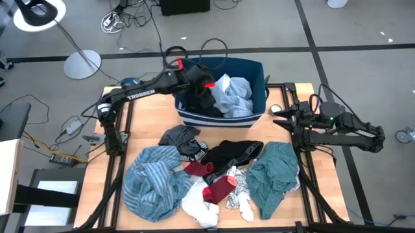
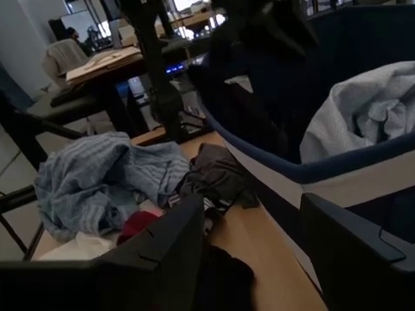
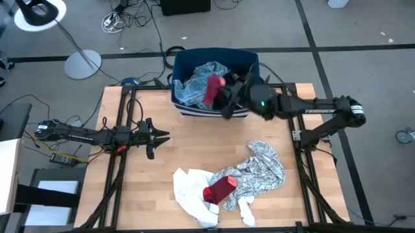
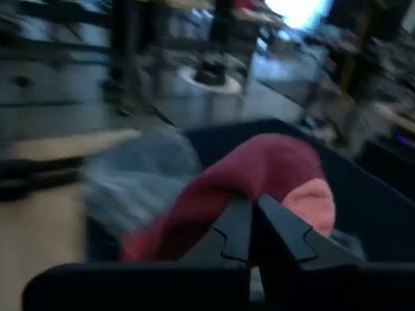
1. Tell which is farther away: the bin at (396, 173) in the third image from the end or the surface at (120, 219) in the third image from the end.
surface at (120, 219) in the third image from the end
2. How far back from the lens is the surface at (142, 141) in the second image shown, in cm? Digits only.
84.7
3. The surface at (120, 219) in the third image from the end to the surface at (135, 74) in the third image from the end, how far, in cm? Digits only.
66.3
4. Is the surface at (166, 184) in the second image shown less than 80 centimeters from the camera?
yes
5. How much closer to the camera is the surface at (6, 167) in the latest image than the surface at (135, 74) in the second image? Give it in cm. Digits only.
67.6
